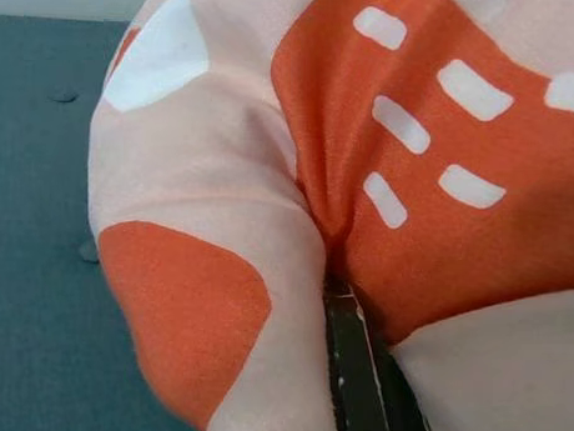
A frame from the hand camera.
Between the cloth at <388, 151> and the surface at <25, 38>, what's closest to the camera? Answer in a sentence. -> In the comparison between the cloth at <388, 151> and the surface at <25, 38>, the closer to the camera is the cloth at <388, 151>.
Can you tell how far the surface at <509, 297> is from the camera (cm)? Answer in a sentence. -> The estimated depth of the surface at <509, 297> from the camera is 7.8 cm.
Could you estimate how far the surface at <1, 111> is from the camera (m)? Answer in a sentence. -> The surface at <1, 111> has a depth from the camera of 0.418 m.
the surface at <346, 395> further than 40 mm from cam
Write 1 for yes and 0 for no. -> 1
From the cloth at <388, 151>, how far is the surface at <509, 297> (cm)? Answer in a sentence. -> Going straight from the cloth at <388, 151> to the surface at <509, 297> covers 3.1 cm.
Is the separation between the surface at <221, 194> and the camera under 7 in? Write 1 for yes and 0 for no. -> 1
